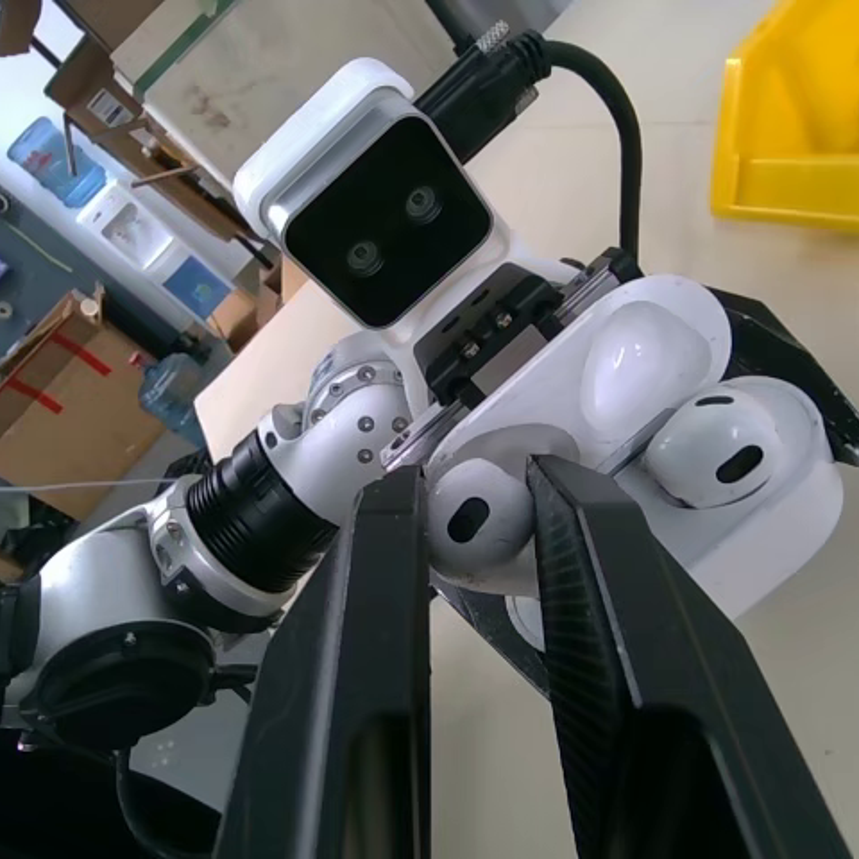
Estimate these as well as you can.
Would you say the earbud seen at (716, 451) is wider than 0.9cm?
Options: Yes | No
Yes
